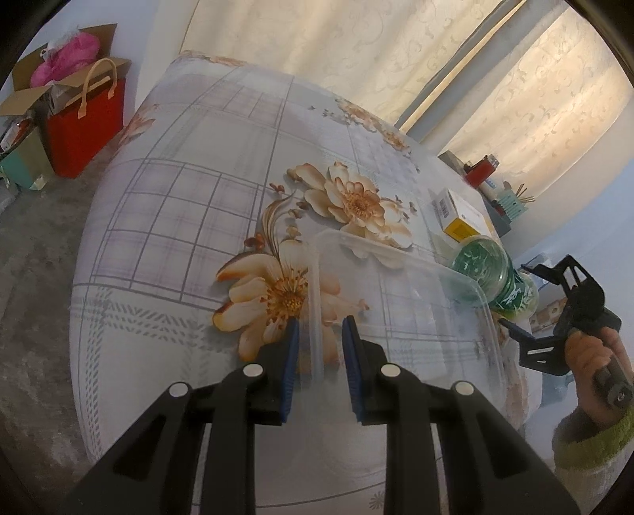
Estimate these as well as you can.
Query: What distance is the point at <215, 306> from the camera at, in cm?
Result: Around 11.5 cm.
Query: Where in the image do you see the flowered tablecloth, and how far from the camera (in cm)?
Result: <190, 190>, 14.0 cm
